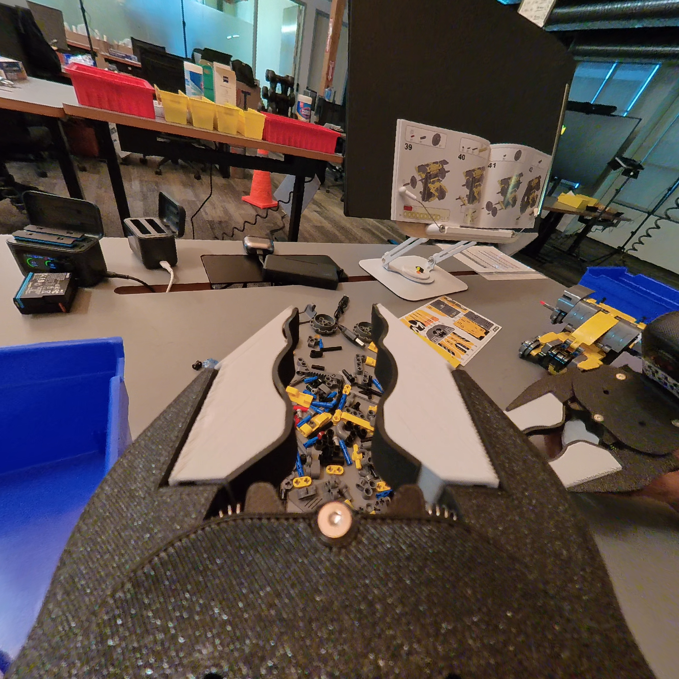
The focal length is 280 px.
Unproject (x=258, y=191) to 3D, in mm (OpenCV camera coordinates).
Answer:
(-837, -1530, 2938)

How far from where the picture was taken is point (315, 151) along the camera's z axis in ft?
5.21

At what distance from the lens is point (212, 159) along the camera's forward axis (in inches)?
54.50

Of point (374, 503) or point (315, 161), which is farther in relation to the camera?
point (315, 161)

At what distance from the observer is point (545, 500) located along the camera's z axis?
0.194ft

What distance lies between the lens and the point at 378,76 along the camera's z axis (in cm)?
35.5

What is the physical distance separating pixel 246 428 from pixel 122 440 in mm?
130

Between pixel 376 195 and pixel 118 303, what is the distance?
1.200ft

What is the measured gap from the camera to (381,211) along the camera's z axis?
40.8 cm

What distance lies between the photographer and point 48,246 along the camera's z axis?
330 millimetres

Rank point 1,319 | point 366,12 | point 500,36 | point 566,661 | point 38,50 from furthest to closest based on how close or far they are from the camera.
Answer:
point 38,50 > point 500,36 > point 366,12 > point 1,319 > point 566,661

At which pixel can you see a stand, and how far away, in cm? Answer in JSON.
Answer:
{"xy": [440, 231], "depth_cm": 44.9}

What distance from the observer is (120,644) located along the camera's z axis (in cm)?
3.9

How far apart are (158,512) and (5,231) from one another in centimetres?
255.7

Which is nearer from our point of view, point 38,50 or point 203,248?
point 203,248

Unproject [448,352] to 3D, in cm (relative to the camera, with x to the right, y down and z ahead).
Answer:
(16.9, 2.0, 44.1)

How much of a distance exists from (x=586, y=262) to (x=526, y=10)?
11.581ft

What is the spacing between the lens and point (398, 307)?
516mm

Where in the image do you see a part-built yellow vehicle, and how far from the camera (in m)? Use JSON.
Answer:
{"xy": [580, 338], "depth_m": 0.378}
